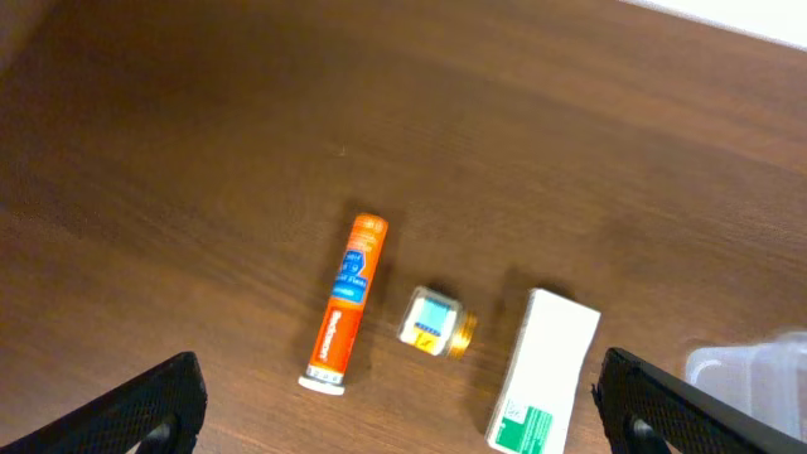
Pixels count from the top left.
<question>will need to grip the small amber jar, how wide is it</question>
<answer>about 0.051 m</answer>
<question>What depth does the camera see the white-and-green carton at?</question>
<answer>about 0.301 m</answer>
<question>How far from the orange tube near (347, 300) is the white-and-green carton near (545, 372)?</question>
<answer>about 0.157 m</answer>
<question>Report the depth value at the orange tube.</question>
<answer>about 0.315 m</answer>
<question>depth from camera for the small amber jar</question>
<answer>about 0.300 m</answer>
